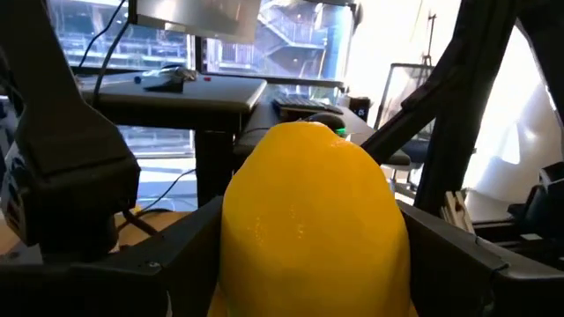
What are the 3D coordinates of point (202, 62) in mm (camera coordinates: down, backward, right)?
(-1008, -2879, -833)

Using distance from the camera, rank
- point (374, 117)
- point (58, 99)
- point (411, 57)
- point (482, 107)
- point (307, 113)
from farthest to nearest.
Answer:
point (411, 57) → point (374, 117) → point (307, 113) → point (482, 107) → point (58, 99)

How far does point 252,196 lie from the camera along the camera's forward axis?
8.1cm

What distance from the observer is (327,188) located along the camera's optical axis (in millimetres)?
77

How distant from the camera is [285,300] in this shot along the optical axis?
0.071 metres

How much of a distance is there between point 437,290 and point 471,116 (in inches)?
9.82

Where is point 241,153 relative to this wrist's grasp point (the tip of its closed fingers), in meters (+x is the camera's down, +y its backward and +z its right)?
(-0.034, -0.436, -0.091)

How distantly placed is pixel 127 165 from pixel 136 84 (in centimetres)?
45.1

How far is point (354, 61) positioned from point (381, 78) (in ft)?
1.944

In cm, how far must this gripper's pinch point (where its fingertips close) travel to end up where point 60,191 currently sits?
19.3

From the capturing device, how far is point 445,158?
287 mm

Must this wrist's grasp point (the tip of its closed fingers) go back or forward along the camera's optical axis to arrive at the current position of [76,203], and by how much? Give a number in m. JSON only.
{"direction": "forward", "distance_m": 0.102}

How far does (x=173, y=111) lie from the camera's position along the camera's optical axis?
51.4 cm

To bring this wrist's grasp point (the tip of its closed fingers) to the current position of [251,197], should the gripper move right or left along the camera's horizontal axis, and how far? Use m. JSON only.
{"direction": "left", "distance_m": 0.019}

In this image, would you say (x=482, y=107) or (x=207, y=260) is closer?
(x=207, y=260)

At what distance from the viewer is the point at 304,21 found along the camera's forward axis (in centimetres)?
294.9

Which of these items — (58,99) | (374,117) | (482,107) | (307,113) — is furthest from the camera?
(374,117)

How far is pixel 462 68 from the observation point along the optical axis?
10.08 inches

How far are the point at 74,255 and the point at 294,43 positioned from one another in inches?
122.12

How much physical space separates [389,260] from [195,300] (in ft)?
0.169

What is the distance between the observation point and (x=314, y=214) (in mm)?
75

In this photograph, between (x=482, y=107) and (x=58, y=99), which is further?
(x=482, y=107)

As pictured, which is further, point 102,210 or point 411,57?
point 411,57

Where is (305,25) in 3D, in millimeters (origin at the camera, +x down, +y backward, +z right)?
(-1423, -2959, 217)

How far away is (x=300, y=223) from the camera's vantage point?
0.074 meters

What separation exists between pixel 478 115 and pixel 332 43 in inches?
117.96

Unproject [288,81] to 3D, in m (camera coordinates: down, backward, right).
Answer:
(-0.877, -3.120, 0.045)
